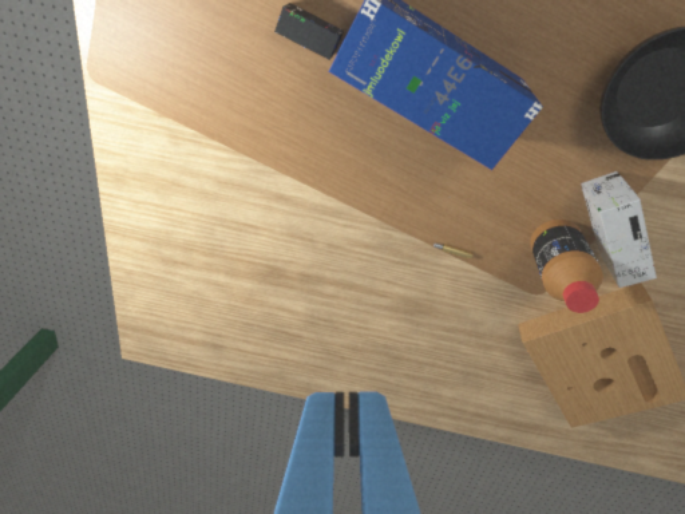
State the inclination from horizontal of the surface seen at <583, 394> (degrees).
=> 0
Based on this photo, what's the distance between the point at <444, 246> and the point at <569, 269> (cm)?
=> 14.6
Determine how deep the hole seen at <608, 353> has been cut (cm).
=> 1.7
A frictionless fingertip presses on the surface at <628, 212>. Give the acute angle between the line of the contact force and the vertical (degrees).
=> 1
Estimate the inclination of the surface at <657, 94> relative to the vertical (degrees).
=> 90
